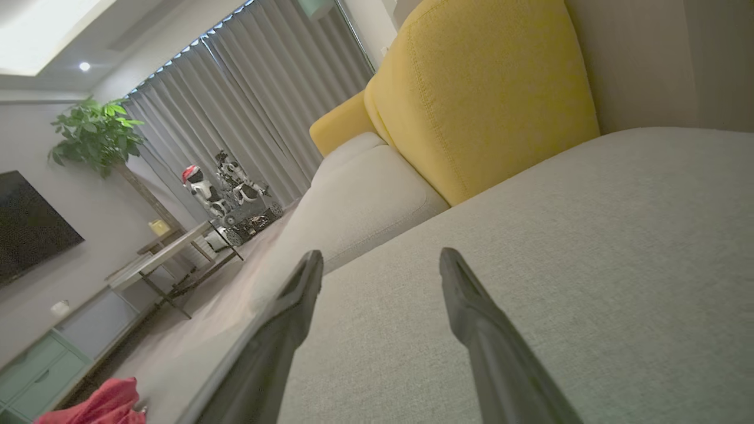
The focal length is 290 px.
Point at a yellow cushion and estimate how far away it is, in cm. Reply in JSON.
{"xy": [480, 105], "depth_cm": 50.9}
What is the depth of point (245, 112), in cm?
345.8
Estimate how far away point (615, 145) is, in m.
0.392
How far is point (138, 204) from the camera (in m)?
3.172
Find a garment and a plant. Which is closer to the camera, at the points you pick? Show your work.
Garment: at (106, 408), depth ≈ 40.0 cm
Plant: at (101, 142), depth ≈ 266.6 cm
Comparison: 40.0 < 266.6
Answer: garment
